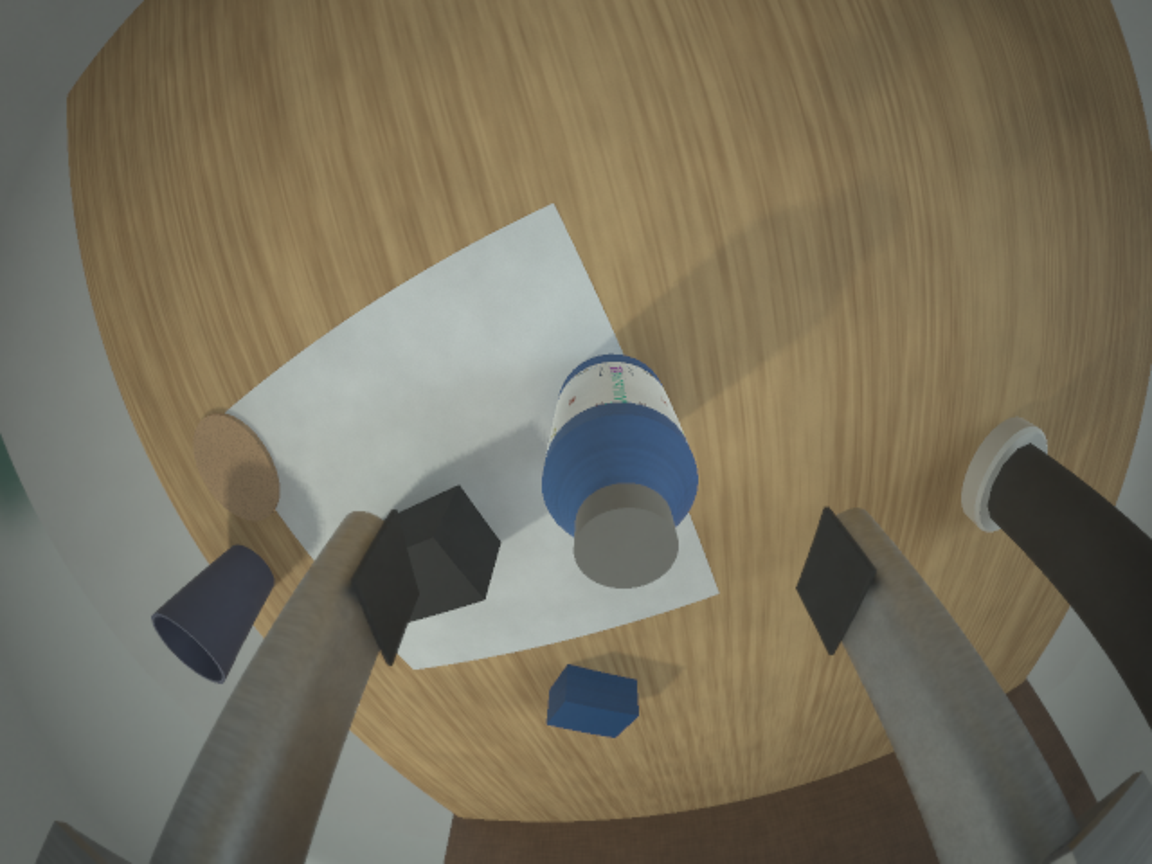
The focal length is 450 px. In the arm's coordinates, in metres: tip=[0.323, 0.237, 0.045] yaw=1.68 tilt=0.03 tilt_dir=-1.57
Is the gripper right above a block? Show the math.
Block: at (449, 551)
Going straight down, the gripper lands at: (608, 446)
Offset right in the image ~ -0.075 m
Offset up in the image ~ -0.080 m
Image right, in the arm's axes = (cos(yaw), sin(yaw)) = (cos(1.68), sin(1.68)) = (-0.109, 0.994)
Image up, in the arm's axes = (-sin(yaw), cos(yaw)) = (-0.994, -0.109)
Move = offset right * image right + offset up * image up = -0.075 * (-0.109, 0.994) + (-0.080) * (-0.994, -0.109) = (0.088, -0.066) m
New position = tip + move = (0.323, 0.237) + (0.088, -0.066) = (0.411, 0.171) m
Distance to move = sqrt(0.088**2 + (-0.066)**2) = 0.110 m
Lined up (within 0.02 m)? 0.110 >= 0.02, so no
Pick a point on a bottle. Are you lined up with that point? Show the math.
Bottle: at (618, 472)
Going straight down, the gripper lands at: (608, 446)
Offset right in the image ~ 0.003 m
Offset up in the image ~ -0.004 m
Image right, in the arm's axes = (cos(yaw), sin(yaw)) = (cos(1.68), sin(1.68)) = (-0.109, 0.994)
Image up, in the arm's axes = (-sin(yaw), cos(yaw)) = (-0.994, -0.109)
Move = offset right * image right + offset up * image up = 0.003 * (-0.109, 0.994) + (-0.004) * (-0.994, -0.109) = (0.004, 0.003) m
New position = tip + move = (0.323, 0.237) + (0.004, 0.003) = (0.327, 0.240) m
Distance to move = sqrt(0.004**2 + 0.003**2) = 0.005 m
Lined up (within 0.02 m)? 0.005 < 0.02, so yes
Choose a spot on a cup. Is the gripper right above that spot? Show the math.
Cup: at (215, 612)
Going straight down, the gripper lands at: (608, 446)
Offset right in the image ~ -0.263 m
Offset up in the image ~ -0.146 m
Image right, in the arm's axes = (cos(yaw), sin(yaw)) = (cos(1.68), sin(1.68)) = (-0.109, 0.994)
Image up, in the arm's axes = (-sin(yaw), cos(yaw)) = (-0.994, -0.109)
Move = offset right * image right + offset up * image up = -0.263 * (-0.109, 0.994) + (-0.146) * (-0.994, -0.109) = (0.174, -0.246) m
New position = tip + move = (0.323, 0.237) + (0.174, -0.246) = (0.497, -0.009) m
Distance to move = sqrt(0.174**2 + (-0.246)**2) = 0.301 m
Lined up (within 0.02 m)? 0.301 >= 0.02, so no
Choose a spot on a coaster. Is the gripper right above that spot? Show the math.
Coaster: at (236, 467)
Going straight down, the gripper lands at: (608, 446)
Offset right in the image ~ -0.251 m
Offset up in the image ~ -0.065 m
Image right, in the arm's axes = (cos(yaw), sin(yaw)) = (cos(1.68), sin(1.68)) = (-0.109, 0.994)
Image up, in the arm's axes = (-sin(yaw), cos(yaw)) = (-0.994, -0.109)
Move = offset right * image right + offset up * image up = -0.251 * (-0.109, 0.994) + (-0.065) * (-0.994, -0.109) = (0.092, -0.242) m
New position = tip + move = (0.323, 0.237) + (0.092, -0.242) = (0.415, -0.005) m
Distance to move = sqrt(0.092**2 + (-0.242)**2) = 0.259 m
Lined up (within 0.02 m)? 0.259 >= 0.02, so no
